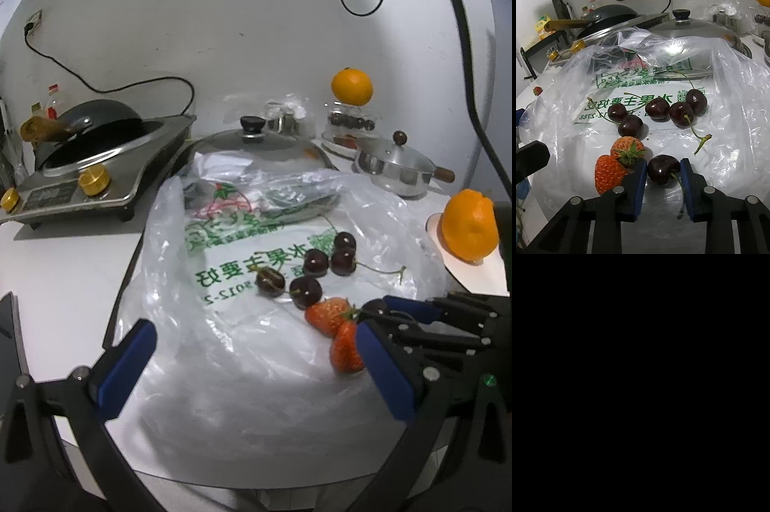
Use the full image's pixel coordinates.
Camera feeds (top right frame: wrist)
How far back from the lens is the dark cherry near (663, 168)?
11.0 cm
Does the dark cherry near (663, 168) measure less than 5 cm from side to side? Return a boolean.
true
